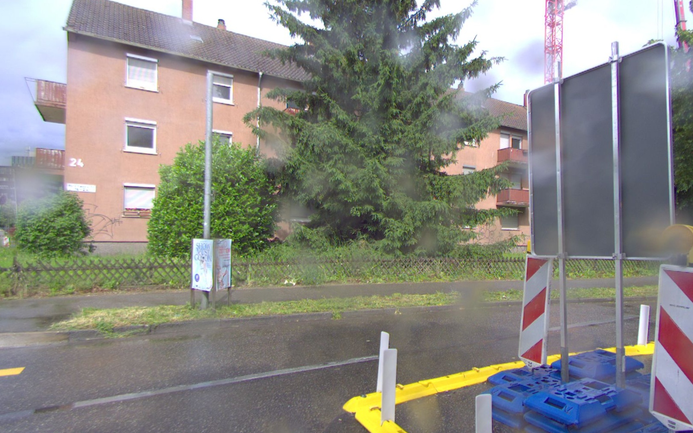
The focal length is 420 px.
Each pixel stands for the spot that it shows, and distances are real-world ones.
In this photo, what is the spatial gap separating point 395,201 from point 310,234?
3.14 m

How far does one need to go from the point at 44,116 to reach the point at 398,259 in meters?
18.4

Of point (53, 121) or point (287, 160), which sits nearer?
point (287, 160)

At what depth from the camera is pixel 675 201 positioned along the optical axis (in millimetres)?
25239

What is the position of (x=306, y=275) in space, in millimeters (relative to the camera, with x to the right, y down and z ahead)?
(-1030, 1482, 11013)

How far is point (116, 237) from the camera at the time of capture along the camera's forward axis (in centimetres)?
1899

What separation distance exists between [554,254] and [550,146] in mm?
1006

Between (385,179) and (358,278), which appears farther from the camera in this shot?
(385,179)

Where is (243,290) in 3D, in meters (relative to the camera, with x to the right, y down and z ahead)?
(-2.44, 1.70, 10.16)

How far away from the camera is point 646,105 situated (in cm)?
329

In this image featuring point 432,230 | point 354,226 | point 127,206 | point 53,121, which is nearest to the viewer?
point 432,230

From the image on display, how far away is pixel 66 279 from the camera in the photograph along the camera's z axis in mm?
9414

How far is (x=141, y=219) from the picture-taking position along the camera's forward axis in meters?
19.5

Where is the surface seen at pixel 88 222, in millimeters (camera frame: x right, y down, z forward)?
(-10943, 255, 18530)

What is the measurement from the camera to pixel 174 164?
1654 cm

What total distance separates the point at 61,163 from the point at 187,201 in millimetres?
6765

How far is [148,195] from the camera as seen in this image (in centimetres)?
1976

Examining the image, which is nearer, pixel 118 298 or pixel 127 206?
pixel 118 298

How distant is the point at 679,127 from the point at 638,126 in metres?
16.9

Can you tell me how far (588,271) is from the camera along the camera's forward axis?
3.88 m

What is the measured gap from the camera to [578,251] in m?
3.92

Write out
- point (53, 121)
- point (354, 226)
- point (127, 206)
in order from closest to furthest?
point (354, 226), point (127, 206), point (53, 121)

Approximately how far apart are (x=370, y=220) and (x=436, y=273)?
3309 mm
